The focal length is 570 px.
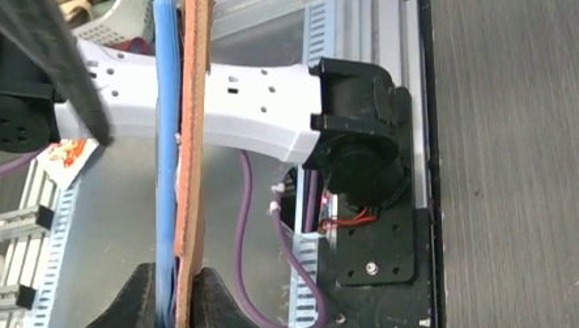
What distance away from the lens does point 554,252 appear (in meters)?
0.47

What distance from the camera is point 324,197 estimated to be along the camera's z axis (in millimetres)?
578

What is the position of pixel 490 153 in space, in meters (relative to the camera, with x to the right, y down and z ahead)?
(0.170, -0.008, 0.527)

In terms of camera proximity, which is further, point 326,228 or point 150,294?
point 326,228

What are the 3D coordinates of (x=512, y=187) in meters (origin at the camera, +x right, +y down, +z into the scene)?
(0.181, 0.021, 0.505)

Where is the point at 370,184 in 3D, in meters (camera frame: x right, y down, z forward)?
(0.064, 0.018, 0.485)

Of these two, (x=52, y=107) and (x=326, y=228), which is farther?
(x=326, y=228)

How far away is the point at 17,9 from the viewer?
0.448 feet

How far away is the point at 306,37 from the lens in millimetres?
688

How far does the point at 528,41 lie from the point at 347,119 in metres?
0.23

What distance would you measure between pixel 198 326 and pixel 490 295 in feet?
1.37

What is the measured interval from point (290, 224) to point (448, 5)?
0.27 metres

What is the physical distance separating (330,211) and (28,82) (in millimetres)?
311

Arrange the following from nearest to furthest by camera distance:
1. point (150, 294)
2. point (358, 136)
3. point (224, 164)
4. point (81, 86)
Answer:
1. point (150, 294)
2. point (81, 86)
3. point (358, 136)
4. point (224, 164)

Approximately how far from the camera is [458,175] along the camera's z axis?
530 mm

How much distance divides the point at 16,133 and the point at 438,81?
394 mm

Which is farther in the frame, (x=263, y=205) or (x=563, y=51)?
(x=263, y=205)

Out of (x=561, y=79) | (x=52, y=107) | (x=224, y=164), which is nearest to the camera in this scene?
(x=52, y=107)

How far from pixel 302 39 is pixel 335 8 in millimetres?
50

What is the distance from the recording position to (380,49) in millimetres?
631

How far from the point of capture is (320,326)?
20.11 inches

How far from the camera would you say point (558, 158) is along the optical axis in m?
0.50

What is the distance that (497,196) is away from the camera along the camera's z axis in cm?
50.7
